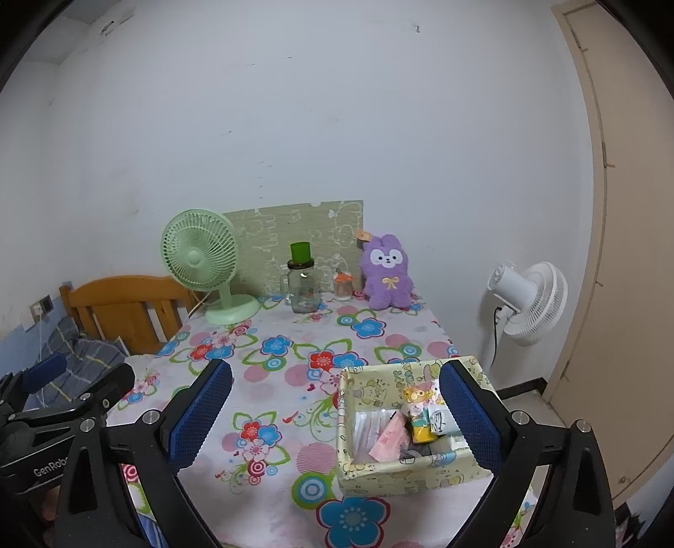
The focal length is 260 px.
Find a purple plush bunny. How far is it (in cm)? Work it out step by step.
Position in the image: (389, 286)
Edge pixels: (365, 276), (407, 269)
Apparent span = √((407 − 365)² + (276 − 269)²) = 43 px
True span ≈ 11.9 cm
Depth = focal length × true span ÷ apparent span = 260 × 11.9 ÷ 43 = 72.0 cm
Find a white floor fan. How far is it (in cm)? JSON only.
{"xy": [532, 295], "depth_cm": 62.8}
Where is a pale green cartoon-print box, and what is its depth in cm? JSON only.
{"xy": [370, 387], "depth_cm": 34.0}
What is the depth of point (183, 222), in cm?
51.9
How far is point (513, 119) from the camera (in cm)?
59.7
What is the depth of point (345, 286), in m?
0.74
